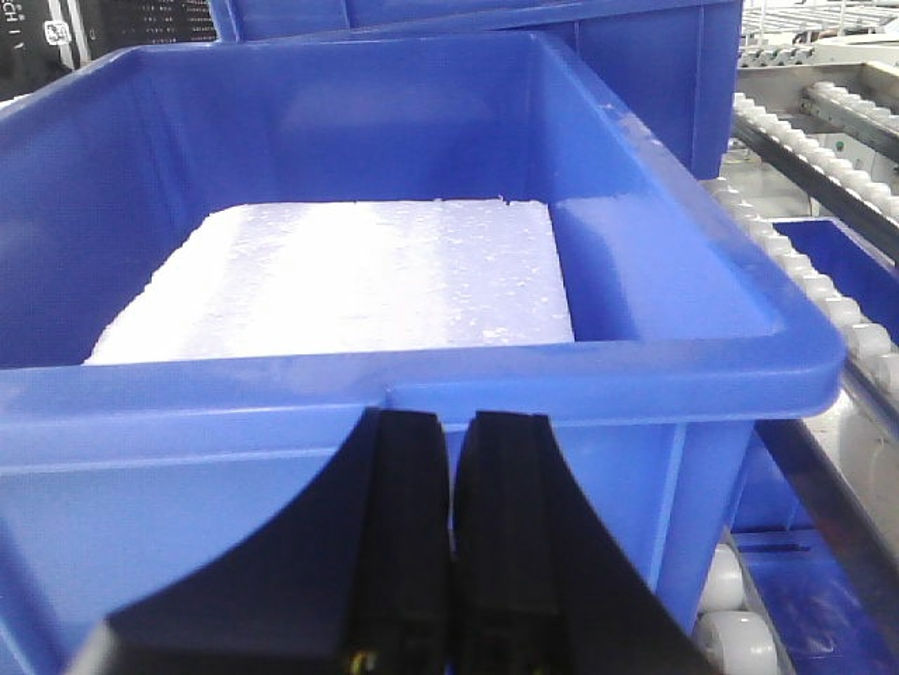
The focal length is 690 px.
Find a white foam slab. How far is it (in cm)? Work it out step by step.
Pixel: (367, 281)
Endpoints: (146, 286), (559, 266)
Size in pixels = √((559 − 146)² + (286 − 266)²) = 413 px
Actual size ≈ 24.1 cm
Depth = focal length × actual size / size in pixels = 690 × 24.1 / 413 = 40.3 cm
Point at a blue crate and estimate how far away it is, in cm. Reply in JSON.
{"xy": [423, 381], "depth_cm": 15.3}
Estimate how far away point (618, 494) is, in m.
0.202
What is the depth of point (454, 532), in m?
0.094
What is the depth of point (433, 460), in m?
0.102
